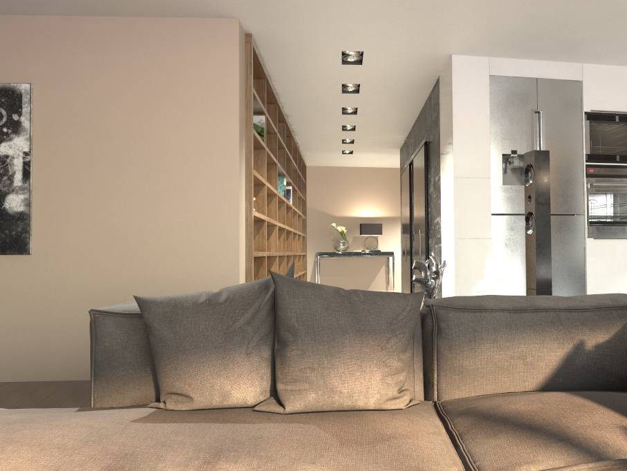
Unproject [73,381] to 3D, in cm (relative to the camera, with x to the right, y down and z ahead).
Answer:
(-160, 98, 431)

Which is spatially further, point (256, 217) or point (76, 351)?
point (256, 217)

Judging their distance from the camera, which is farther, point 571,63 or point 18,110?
point 571,63

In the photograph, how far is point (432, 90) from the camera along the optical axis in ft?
19.7

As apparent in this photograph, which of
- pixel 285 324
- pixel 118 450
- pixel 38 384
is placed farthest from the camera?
pixel 38 384

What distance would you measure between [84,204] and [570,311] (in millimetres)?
3484

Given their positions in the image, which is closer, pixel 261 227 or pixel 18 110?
pixel 18 110

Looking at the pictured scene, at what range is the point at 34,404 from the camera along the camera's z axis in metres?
3.69

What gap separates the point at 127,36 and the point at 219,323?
3.27 meters

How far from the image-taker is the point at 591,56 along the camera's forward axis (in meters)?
4.91

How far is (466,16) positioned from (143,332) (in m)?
3.30

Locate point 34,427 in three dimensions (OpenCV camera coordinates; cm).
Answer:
(-68, 47, 159)

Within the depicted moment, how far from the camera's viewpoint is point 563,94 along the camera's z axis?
5.08m

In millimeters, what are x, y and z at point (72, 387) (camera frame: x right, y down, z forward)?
(-1530, 975, 4110)

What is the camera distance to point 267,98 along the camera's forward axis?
6269 millimetres

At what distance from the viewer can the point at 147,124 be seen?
437 cm

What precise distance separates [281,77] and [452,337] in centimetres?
434

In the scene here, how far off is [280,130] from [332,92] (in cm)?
129

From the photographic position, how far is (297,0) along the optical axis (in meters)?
4.01

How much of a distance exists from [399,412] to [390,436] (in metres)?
0.24

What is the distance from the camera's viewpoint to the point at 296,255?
921 cm

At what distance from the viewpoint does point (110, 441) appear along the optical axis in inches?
56.8

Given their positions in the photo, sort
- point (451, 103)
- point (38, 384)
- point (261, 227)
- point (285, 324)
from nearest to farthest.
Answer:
point (285, 324)
point (38, 384)
point (451, 103)
point (261, 227)
